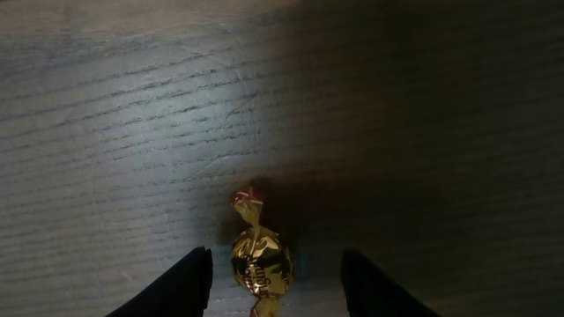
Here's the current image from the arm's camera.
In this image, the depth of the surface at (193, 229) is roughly 11 cm.
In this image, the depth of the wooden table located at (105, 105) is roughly 10 cm.
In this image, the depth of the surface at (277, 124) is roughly 10 cm.
